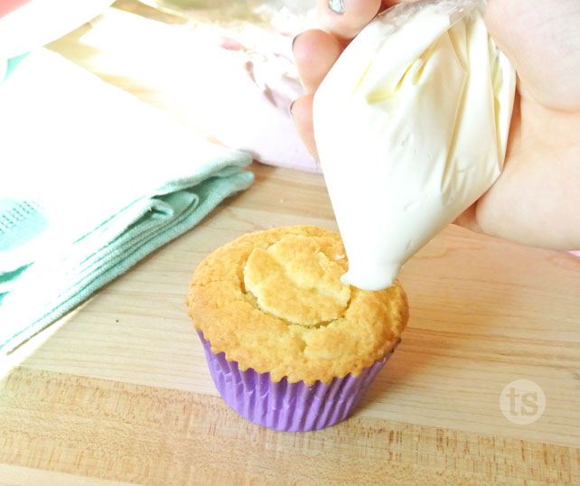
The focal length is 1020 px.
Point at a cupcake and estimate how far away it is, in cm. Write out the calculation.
Position in the image: (291, 327)
Edges: (210, 255), (365, 390)
Size in the image = √((365 − 210)² + (390 − 255)²) = 206 px
True size ≈ 6.6 cm
Depth = focal length × true size / size in the image = 1020 × 6.6 / 206 = 32.7 cm
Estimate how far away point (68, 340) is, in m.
0.36
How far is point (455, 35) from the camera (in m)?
0.30
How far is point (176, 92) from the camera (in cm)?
47.1
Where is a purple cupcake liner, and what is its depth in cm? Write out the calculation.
Position in the image: (288, 396)
Edges: (216, 385), (359, 401)
Size in the image = √((359 − 216)² + (401 − 385)²) = 144 px
True size ≈ 4.7 cm
Depth = focal length × true size / size in the image = 1020 × 4.7 / 144 = 33.3 cm
